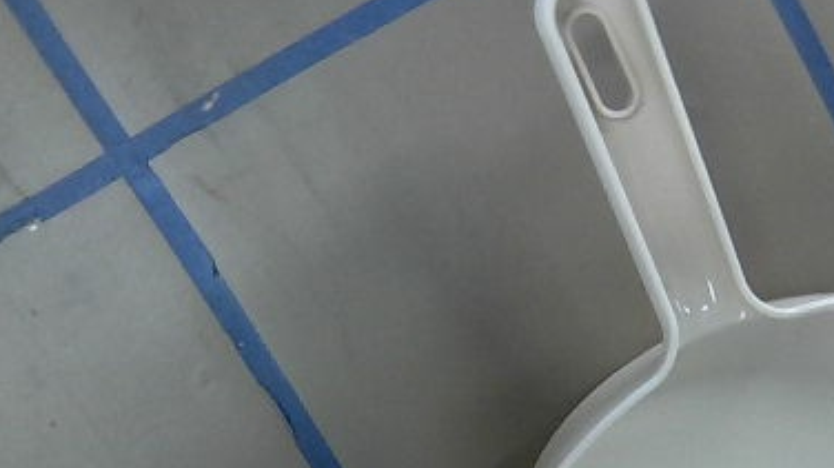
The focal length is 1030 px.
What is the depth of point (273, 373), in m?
0.37
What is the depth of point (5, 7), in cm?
36.0
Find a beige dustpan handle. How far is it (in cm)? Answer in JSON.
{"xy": [593, 12], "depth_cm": 37.5}
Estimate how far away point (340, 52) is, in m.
0.37
